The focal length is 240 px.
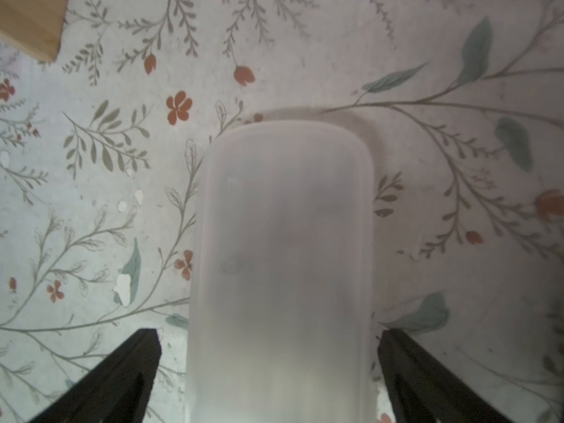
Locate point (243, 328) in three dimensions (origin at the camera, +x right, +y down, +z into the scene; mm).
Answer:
(-19, 53, 118)

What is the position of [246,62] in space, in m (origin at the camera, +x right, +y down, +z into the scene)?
(-0.019, -0.073, 0.124)

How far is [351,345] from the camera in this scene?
11.2cm

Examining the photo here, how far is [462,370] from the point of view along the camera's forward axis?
0.11m

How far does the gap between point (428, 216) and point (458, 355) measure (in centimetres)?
5.5

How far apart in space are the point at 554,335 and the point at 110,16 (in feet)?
0.86

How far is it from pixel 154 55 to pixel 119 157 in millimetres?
58

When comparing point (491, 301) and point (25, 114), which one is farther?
point (25, 114)

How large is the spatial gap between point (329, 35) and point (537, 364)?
15.7 cm

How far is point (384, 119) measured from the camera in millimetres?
114

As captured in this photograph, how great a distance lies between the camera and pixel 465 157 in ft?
0.35

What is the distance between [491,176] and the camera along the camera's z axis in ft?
0.35

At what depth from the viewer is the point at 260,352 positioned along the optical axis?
0.383 ft

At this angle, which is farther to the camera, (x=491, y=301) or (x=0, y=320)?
(x=0, y=320)

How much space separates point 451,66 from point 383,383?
133 mm

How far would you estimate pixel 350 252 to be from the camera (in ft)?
0.37

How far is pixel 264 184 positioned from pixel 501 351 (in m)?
0.12

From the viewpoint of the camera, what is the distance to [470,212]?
10.7 cm

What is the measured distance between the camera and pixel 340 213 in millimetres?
114

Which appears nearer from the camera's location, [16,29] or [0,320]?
[16,29]

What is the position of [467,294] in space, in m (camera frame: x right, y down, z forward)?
(0.077, 0.032, 0.107)
